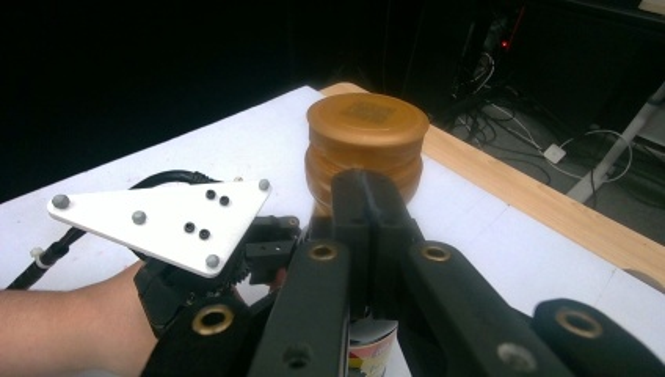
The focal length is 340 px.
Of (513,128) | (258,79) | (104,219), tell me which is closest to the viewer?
(104,219)

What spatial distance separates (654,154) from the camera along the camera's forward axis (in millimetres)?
1496

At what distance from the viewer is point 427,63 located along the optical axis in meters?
1.454

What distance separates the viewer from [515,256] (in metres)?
0.358

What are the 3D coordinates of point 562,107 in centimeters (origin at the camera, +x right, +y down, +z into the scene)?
(106.6, -37.0, 153.0)

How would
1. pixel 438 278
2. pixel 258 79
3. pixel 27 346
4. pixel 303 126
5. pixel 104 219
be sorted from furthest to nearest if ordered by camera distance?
1. pixel 258 79
2. pixel 303 126
3. pixel 27 346
4. pixel 104 219
5. pixel 438 278

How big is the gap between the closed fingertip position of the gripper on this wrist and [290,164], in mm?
355

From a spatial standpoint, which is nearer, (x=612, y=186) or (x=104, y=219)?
(x=104, y=219)

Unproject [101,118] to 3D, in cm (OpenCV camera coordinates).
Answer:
(-58.9, -18.2, 86.9)

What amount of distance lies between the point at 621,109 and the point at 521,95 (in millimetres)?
488

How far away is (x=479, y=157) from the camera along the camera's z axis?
1.655ft

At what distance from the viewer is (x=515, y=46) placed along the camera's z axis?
1701 mm

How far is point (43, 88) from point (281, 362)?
989 millimetres

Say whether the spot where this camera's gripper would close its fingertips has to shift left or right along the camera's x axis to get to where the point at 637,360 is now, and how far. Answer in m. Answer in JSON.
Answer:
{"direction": "right", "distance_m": 0.034}

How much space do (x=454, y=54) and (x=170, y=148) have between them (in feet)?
4.268

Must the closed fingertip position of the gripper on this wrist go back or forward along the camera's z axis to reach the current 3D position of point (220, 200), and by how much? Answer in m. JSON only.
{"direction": "forward", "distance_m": 0.049}

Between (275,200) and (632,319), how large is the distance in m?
0.375

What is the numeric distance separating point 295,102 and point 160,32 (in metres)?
0.533

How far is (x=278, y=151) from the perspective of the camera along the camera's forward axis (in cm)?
47.7

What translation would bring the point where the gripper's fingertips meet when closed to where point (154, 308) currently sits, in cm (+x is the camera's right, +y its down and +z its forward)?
(-9.2, 5.4, 5.1)

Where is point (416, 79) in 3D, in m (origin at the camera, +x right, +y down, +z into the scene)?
(0.392, -0.489, 1.508)

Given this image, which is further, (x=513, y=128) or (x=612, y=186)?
(x=513, y=128)

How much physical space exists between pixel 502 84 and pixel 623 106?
1.978 feet

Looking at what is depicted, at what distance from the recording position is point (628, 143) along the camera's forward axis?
1.285 meters

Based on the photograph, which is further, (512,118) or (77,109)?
(512,118)

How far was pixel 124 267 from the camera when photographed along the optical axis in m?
0.335

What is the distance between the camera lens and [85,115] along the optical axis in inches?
33.05
